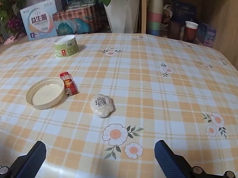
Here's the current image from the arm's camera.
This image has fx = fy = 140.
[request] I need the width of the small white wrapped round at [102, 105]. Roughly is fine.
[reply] approximately 4 centimeters
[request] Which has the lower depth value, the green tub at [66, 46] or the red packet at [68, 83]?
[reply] the red packet
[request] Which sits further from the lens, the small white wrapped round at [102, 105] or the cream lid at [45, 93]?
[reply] the cream lid
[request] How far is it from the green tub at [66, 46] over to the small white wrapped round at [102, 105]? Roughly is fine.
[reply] approximately 26 centimeters
